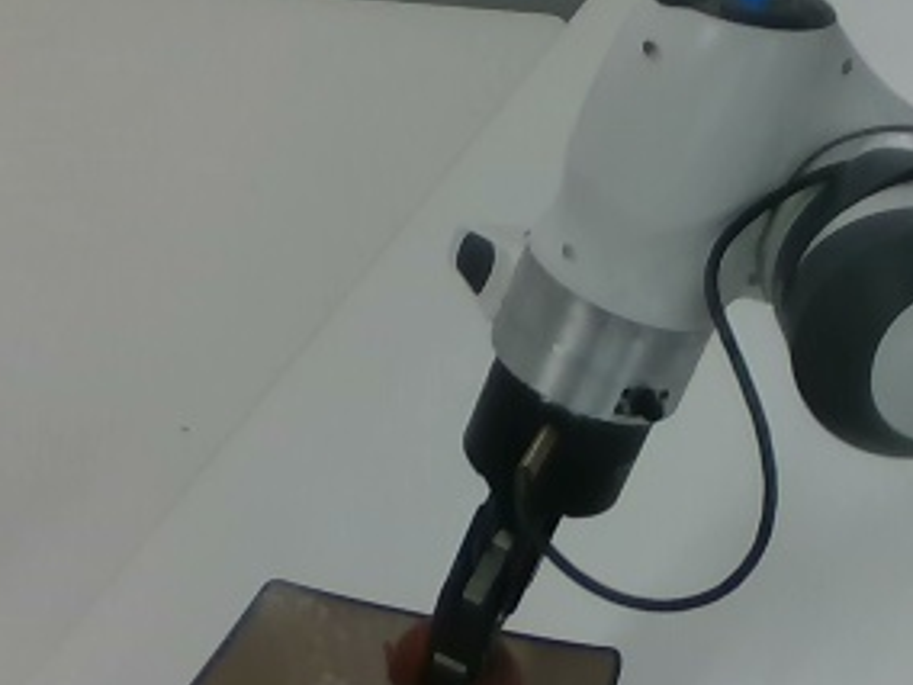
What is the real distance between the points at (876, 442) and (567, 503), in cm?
14.9
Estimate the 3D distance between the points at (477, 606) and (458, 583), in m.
0.01
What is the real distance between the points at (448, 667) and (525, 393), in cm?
14.7
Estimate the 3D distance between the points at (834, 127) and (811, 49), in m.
0.04
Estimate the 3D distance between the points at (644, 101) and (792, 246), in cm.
8.1
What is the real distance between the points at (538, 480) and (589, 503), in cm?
2.7
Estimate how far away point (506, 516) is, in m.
0.84
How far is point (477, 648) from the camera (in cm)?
85.7
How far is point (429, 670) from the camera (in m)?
0.91
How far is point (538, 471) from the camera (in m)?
0.82
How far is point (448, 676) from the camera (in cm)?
90.1
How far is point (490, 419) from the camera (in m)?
0.83
